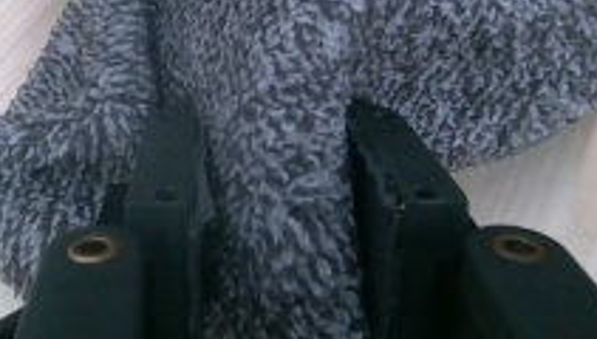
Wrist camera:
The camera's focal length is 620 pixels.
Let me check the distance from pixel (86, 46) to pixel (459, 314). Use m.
approx. 0.069 meters
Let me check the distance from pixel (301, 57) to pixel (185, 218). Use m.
approx. 0.029 meters
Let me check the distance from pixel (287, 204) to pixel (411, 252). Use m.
approx. 0.016 meters
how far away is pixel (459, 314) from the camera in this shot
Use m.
approx. 0.074 meters
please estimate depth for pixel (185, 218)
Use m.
approx. 0.070 meters
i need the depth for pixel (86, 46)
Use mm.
approx. 98 millimeters
